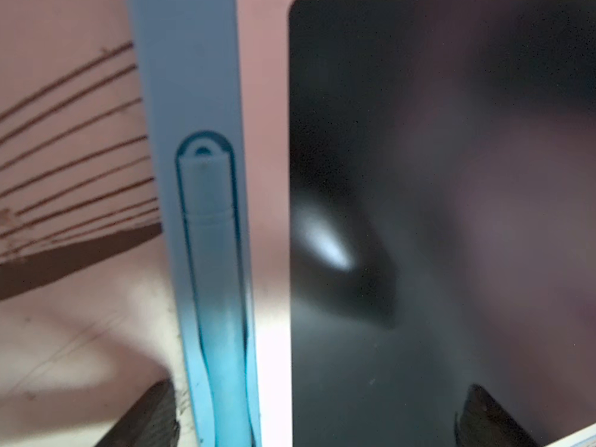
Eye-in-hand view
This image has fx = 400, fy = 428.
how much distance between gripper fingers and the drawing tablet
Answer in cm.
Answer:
7.2cm
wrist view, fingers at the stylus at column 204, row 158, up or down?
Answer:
up
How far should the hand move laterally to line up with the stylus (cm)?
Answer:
1.9cm left
